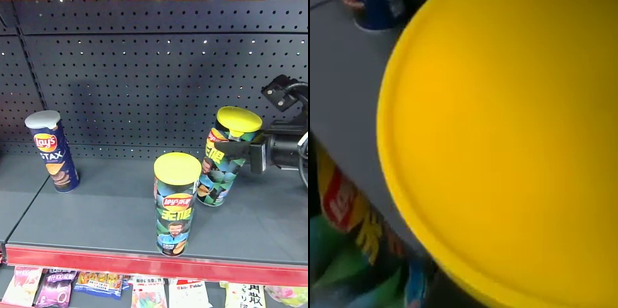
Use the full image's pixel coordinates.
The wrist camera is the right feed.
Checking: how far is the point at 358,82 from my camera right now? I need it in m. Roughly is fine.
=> Around 0.44 metres.
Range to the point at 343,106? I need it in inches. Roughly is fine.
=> Around 17 inches.
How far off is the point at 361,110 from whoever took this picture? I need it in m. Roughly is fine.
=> Around 0.41 metres.
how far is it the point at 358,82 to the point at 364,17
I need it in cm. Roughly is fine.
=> Around 6 centimetres.
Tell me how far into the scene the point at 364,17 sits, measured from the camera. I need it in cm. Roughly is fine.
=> Around 43 centimetres.
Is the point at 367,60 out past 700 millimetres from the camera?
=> No.
